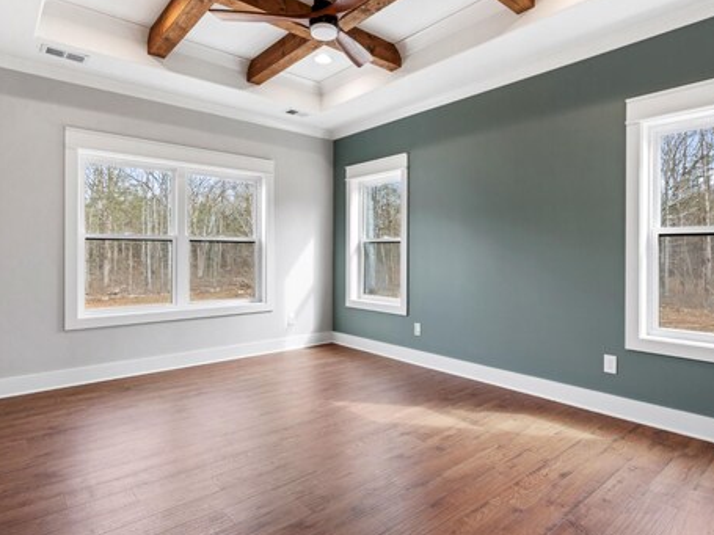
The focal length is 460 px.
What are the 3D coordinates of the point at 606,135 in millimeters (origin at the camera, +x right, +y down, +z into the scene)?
(1833, -967, 3235)

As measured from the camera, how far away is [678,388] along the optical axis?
291cm

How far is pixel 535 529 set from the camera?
6.47ft

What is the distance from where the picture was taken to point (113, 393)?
13.0ft

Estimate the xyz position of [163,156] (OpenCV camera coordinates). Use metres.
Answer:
(-1.87, -1.09, 4.60)

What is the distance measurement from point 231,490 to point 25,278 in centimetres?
281

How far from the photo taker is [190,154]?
15.6 ft

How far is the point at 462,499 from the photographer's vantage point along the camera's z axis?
222 centimetres

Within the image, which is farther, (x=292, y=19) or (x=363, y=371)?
(x=363, y=371)

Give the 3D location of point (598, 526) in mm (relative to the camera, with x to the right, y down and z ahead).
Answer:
(1053, 1121, 1977)

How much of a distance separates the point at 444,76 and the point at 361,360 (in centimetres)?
298

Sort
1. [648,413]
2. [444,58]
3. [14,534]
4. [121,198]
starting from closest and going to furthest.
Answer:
[14,534] < [648,413] < [444,58] < [121,198]

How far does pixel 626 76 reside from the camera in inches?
123

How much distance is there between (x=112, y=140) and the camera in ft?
14.1

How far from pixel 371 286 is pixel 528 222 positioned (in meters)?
2.31

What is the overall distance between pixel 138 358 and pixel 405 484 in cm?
316

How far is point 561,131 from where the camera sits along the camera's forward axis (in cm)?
352

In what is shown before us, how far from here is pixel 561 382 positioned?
3560mm

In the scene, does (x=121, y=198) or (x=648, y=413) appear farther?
(x=121, y=198)

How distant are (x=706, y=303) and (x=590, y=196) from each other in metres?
1.04

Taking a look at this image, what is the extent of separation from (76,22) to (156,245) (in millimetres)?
1995

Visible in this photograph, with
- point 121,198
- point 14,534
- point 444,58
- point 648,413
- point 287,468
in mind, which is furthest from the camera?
point 121,198

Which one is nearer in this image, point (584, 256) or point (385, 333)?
point (584, 256)
